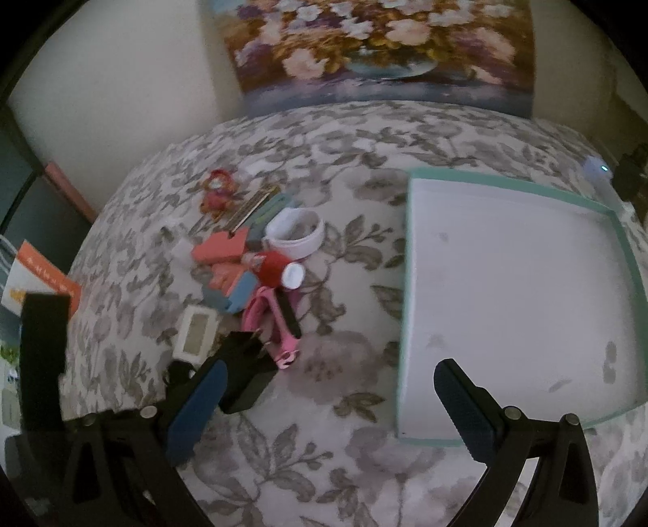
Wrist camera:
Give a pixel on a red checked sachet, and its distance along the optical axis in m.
The camera can't see the red checked sachet from here.
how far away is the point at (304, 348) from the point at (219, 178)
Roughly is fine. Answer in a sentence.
I'd say 0.25 m.
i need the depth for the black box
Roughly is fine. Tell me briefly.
0.15 m or so.
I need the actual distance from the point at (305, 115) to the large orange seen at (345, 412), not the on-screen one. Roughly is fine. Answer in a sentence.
This image doesn't seem to have a large orange in it.
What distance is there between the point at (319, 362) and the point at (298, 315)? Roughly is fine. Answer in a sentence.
That's roughly 0.04 m.
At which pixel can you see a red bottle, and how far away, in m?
(273, 268), 0.20 m
